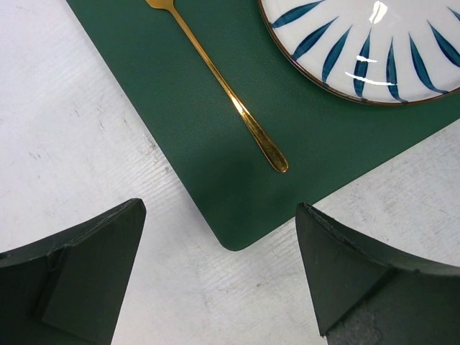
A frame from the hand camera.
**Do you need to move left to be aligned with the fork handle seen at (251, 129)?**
nope

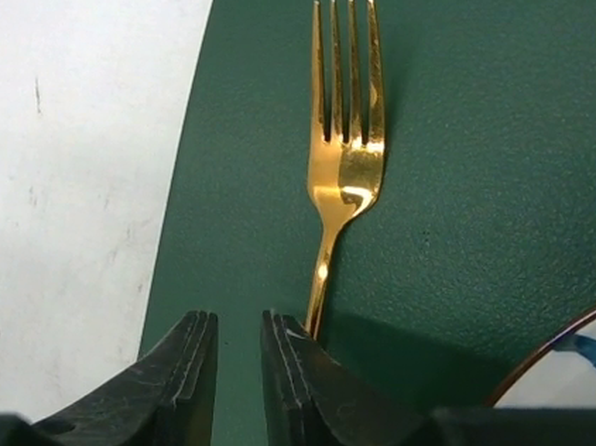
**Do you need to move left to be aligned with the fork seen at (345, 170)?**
nope

